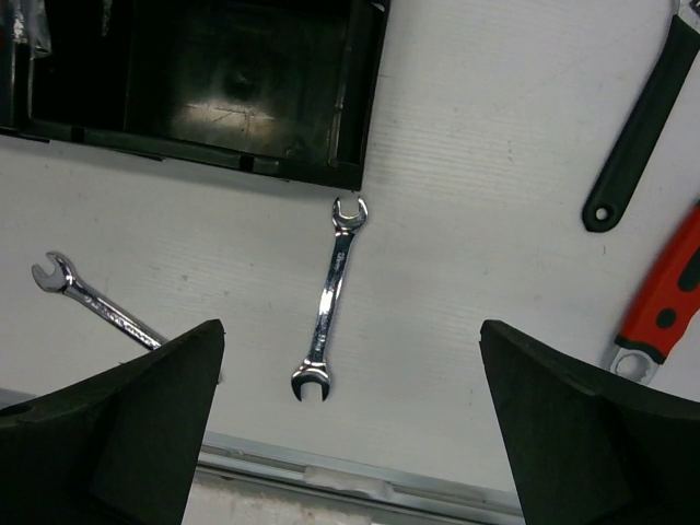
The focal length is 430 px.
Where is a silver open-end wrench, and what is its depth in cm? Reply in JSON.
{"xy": [312, 371], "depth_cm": 30.4}
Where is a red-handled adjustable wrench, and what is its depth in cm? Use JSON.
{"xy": [662, 311], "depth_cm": 27.1}
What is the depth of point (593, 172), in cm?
27.6
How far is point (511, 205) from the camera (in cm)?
28.3
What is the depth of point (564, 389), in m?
0.090
